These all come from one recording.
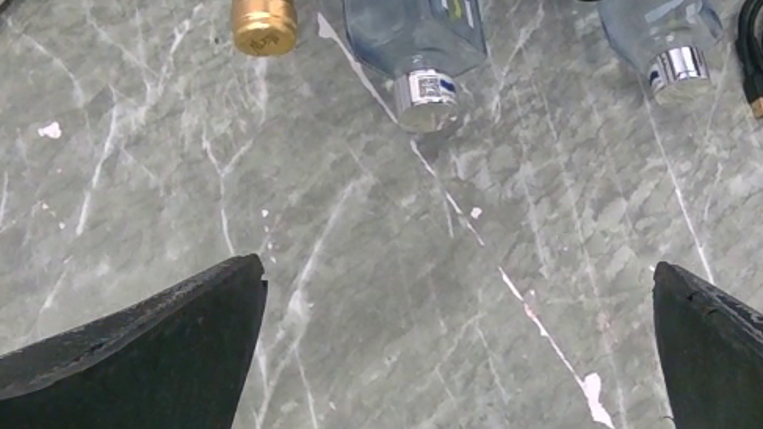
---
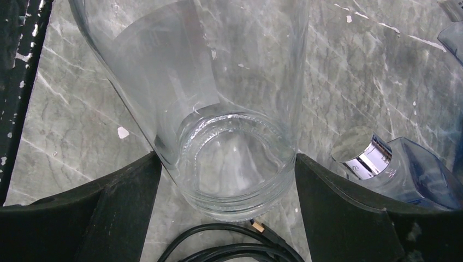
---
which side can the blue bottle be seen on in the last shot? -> Right
